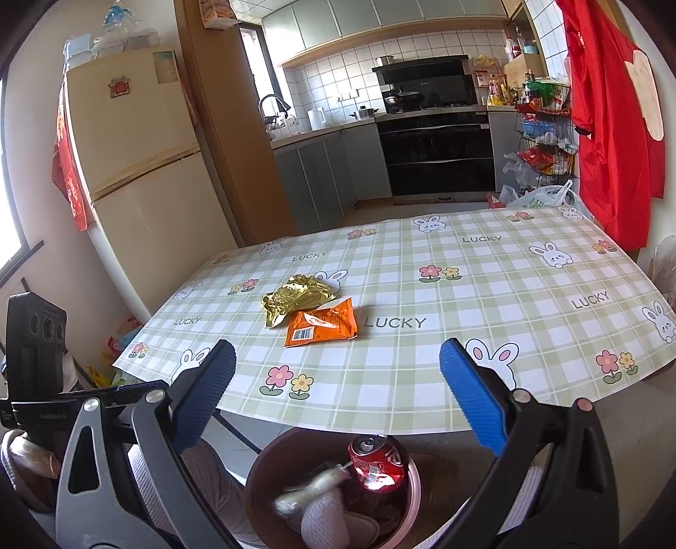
[request] Taking depth into account, what's the distance between the checked bunny tablecloth at (465, 317) and the fridge at (140, 169)?
A) 17.7 in
B) 37.6 in
[reply] B
[request] Please report the distance between the lens and the gold foil wrapper at (296, 296).
A) 18.7 in
B) 11.2 in
[reply] A
[request] Could you work out the distance between the red soda can at (378, 463) and pixel (183, 188)?
A) 9.8 in
B) 38.2 in
C) 19.4 in
[reply] B
[request] Of pixel (257, 215) and the orange snack packet at (323, 323), which is a longer way from the camera?
A) the orange snack packet at (323, 323)
B) pixel (257, 215)
[reply] B
